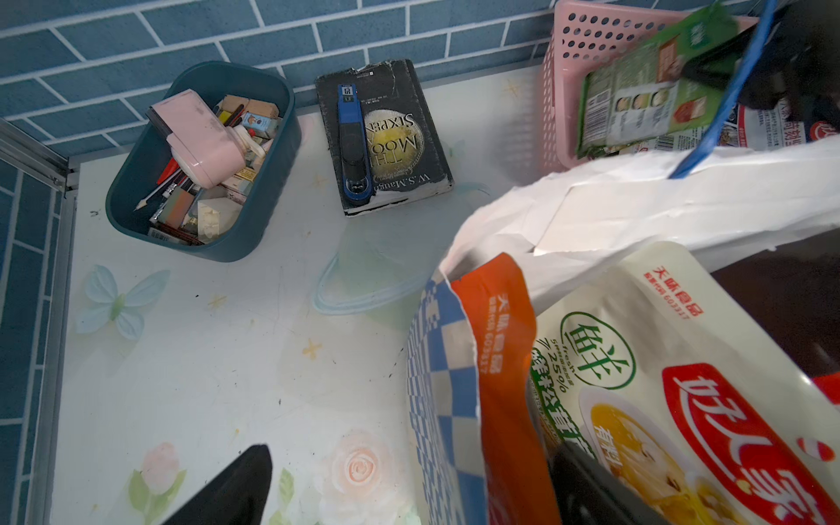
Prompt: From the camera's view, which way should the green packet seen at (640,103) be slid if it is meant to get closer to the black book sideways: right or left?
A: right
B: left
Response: B

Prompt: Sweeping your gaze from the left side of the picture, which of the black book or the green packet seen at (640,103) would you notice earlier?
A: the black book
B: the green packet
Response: A

